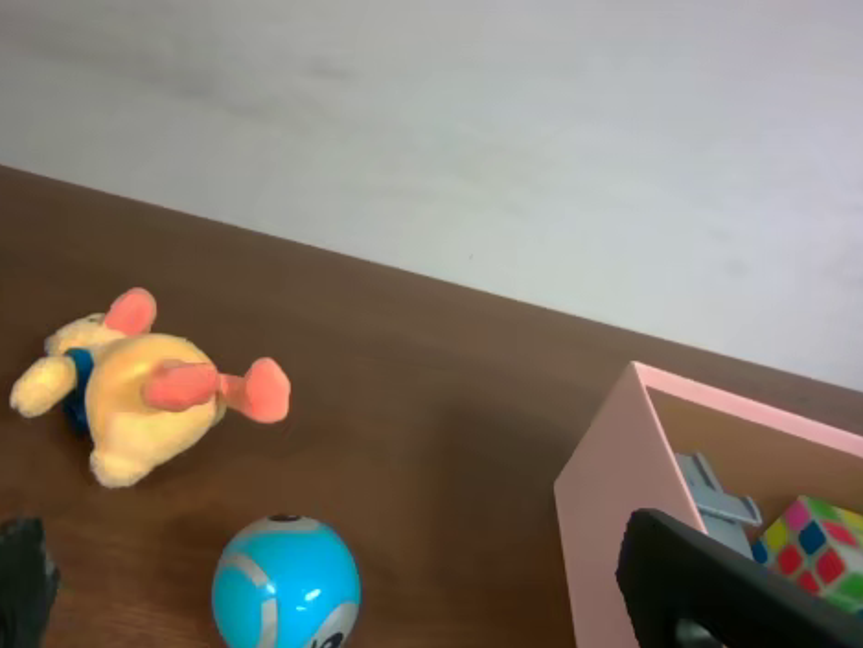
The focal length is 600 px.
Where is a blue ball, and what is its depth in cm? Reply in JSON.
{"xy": [286, 577], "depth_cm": 21.6}
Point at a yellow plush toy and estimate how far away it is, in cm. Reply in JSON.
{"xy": [138, 385], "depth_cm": 27.7}
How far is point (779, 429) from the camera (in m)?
0.332
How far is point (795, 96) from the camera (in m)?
0.529
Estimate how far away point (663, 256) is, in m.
0.609
